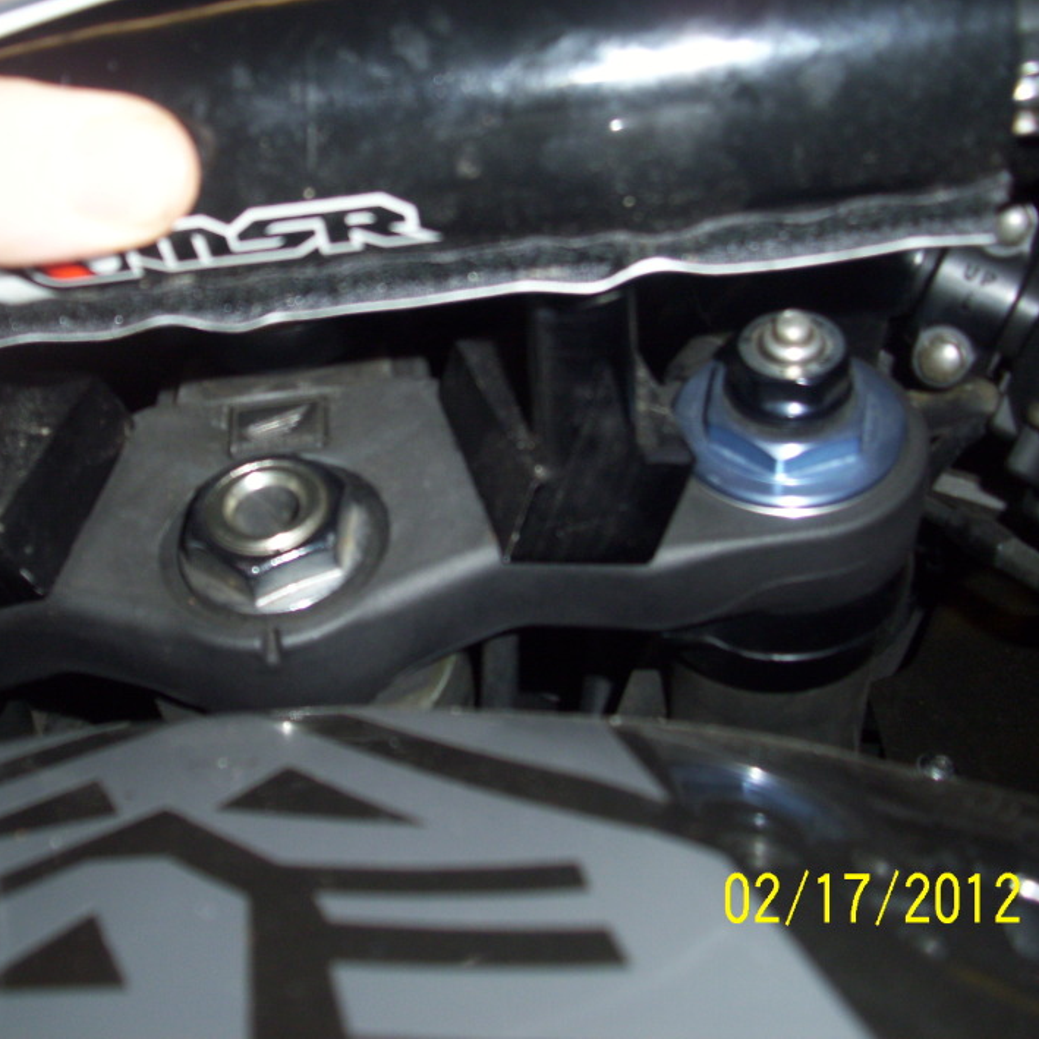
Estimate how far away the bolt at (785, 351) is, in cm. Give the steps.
Edge pixels: (736, 347), (847, 347)
True size ~ 2.2 cm
Size in the image = 847 - 736 = 111 px
Focal length ~ 1470 px
Distance = focal length * true size / size in the image = 1470 * 2.2 / 111 = 29.1 cm
